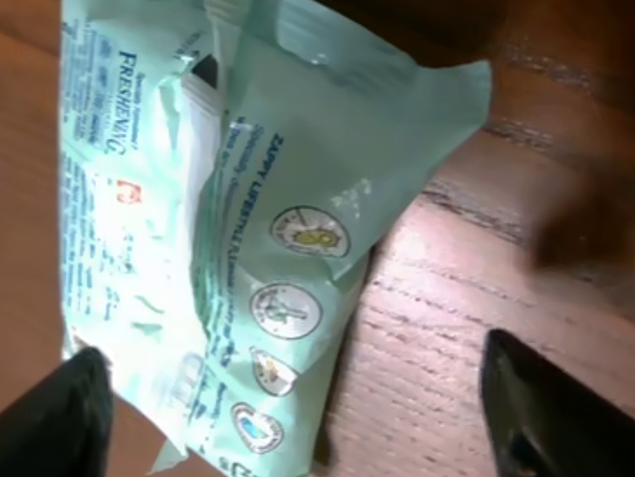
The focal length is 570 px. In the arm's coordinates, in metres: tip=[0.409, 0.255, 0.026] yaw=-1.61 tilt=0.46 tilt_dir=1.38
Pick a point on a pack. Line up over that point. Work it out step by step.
Pack: pixel (237, 220)
Spot straight below the gripper: (303, 355)
Error right in the picture ≈ -0.009 m
Error up in the picture ≈ 0.028 m
Picture right, in the arm's axes = (cos(yaw), sin(yaw)) = (cos(-1.61), sin(-1.61)) = (-0.039, -0.999)
Picture up, in the arm's axes = (-sin(yaw), cos(yaw)) = (0.999, -0.039)
Move = error right * picture right + error up * picture up = -0.009 * (-0.039, -0.999) + 0.028 * (0.999, -0.039) = (0.028, 0.008) m
New position = tip + move = (0.409, 0.255) + (0.028, 0.008) = (0.437, 0.263) m
Distance to move = sqrt(0.028^2 + 0.008^2) = 0.029 m
Lined up to begin with (within 0.02 m)? 0.029 >= 0.02, so no
